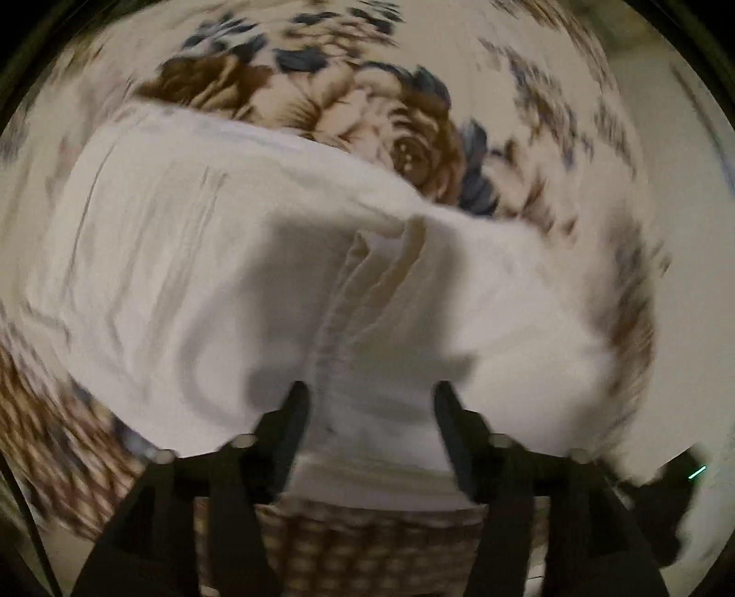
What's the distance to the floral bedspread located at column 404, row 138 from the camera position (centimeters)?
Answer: about 17.9 centimeters
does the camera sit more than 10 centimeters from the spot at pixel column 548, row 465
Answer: nope
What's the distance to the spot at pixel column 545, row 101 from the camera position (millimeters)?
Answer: about 229 millimeters
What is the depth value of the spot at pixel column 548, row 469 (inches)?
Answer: about 2.4 inches
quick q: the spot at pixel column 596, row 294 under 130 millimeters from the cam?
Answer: nope
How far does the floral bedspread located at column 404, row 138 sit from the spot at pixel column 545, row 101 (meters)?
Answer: about 0.248 meters
